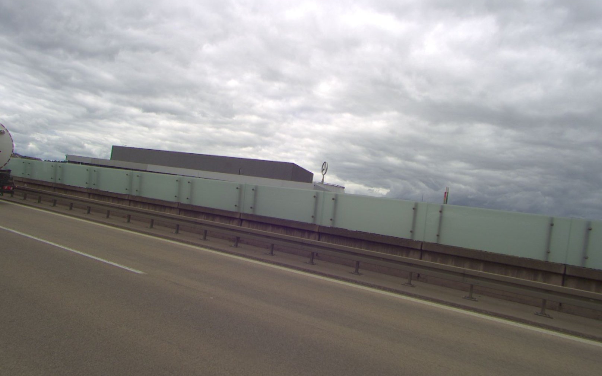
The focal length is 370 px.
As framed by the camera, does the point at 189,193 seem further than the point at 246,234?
Yes

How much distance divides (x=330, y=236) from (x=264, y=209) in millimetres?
2546

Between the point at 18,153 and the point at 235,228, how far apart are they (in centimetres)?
1074

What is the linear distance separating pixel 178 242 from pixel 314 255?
4.27 meters

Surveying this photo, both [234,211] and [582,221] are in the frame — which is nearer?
[582,221]

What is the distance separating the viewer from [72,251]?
742 cm

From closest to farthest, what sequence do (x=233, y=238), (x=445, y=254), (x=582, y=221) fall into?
1. (x=582, y=221)
2. (x=445, y=254)
3. (x=233, y=238)

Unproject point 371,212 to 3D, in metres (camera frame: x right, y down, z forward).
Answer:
(1.99, 0.67, 10.52)

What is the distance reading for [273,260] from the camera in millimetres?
9762

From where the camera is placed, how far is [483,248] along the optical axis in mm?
9220

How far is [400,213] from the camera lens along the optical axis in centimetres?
1016

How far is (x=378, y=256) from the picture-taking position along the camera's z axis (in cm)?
896

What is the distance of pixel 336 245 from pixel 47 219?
9845mm

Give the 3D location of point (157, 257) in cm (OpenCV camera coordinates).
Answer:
(-328, 154, 818)

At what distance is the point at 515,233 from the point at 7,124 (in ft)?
59.4

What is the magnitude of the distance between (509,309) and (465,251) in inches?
69.1

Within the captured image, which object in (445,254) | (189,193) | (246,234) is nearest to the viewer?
(445,254)

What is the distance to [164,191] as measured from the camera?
1450 cm

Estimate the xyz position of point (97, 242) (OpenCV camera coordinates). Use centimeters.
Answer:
(-517, 132, 900)

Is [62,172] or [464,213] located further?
[62,172]

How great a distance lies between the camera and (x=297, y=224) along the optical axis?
11.5m

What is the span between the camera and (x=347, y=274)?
9.34m

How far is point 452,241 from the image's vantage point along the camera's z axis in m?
9.54
